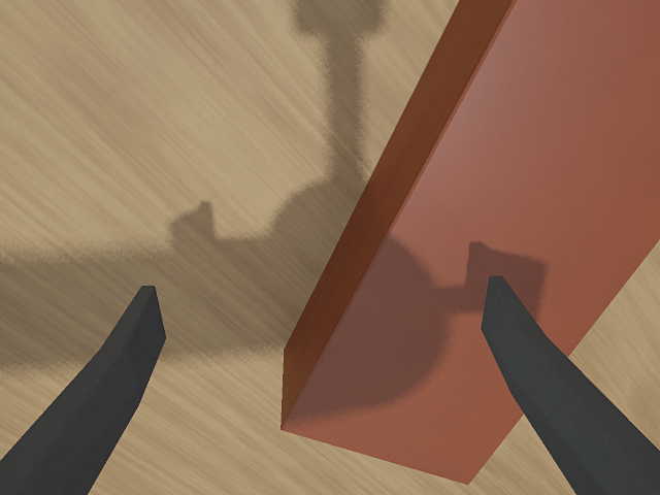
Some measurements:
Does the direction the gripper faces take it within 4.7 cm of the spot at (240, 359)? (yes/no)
No.
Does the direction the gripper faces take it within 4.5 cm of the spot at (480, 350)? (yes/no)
No.
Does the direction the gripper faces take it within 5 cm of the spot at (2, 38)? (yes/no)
No.
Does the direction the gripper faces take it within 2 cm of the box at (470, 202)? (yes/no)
No.
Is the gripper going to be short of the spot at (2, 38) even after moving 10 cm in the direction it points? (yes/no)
No.
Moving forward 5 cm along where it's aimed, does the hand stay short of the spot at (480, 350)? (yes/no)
No.
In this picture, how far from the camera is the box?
16.5 cm.
